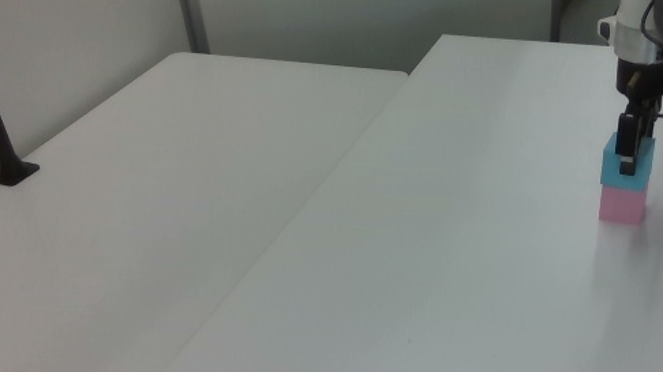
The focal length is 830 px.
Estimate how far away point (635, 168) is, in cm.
120.1
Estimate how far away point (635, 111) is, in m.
1.159
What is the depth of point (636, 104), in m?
1.154
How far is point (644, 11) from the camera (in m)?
1.071
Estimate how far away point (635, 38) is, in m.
1.095
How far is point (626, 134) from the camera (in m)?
1.151
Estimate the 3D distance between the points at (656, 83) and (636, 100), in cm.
3.4
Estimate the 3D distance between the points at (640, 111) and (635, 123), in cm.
2.9
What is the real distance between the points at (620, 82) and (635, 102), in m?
0.036
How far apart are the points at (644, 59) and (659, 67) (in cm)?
3.4
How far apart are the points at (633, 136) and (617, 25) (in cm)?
15.2
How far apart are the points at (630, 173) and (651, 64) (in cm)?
16.1
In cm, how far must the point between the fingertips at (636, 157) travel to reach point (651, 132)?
4.9
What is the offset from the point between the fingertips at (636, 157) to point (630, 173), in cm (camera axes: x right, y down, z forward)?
-2.0, 2.9, -4.3
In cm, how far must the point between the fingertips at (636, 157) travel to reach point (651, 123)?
5.7
